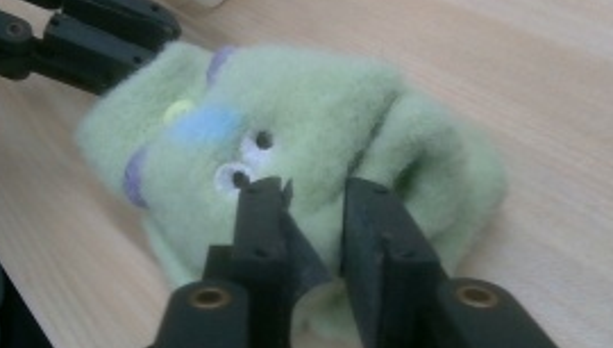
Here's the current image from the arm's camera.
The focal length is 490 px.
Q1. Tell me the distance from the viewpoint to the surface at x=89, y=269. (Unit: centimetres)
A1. About 17.6 cm.

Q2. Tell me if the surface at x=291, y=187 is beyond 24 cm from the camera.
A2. no

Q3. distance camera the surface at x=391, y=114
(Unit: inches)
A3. About 3.9 in.

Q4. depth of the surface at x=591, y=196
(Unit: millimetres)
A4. 145 mm from the camera.

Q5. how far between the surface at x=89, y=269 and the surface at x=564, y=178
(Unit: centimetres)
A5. approx 16.1 cm

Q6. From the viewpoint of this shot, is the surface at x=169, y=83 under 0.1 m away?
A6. no

